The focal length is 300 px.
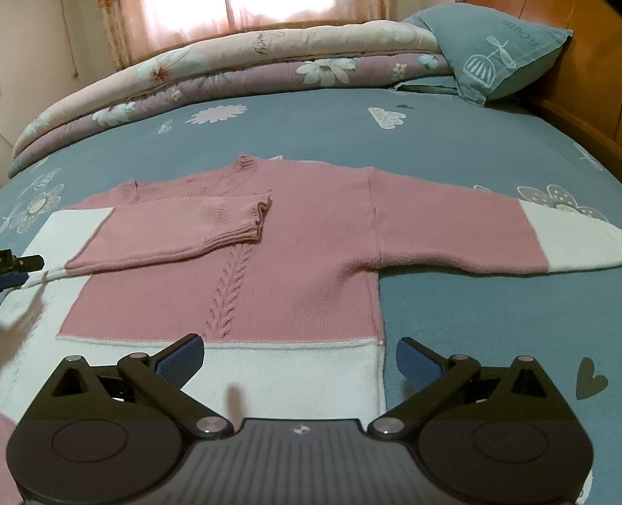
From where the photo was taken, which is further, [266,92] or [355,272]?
[266,92]

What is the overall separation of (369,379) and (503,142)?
1.670 ft

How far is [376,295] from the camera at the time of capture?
206 millimetres

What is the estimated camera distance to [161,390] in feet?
0.216

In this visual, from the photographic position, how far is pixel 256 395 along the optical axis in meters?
0.162

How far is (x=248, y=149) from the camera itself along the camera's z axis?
442mm

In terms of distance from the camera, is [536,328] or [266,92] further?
[266,92]

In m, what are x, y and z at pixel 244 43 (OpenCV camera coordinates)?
(-0.183, -0.604, 0.694)

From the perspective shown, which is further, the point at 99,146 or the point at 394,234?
the point at 99,146

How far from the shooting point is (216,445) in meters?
0.048

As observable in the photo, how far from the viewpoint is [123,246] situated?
0.283 meters

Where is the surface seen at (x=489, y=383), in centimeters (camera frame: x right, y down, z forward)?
(5.7, 4.0, 7.6)

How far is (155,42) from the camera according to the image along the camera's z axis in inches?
66.51

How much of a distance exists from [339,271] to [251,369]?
0.313 ft

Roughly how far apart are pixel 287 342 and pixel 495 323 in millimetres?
151

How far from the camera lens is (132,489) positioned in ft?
0.101

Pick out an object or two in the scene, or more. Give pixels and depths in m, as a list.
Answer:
- pink sweater (303, 374): 0.169 m

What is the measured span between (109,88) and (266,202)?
0.912m
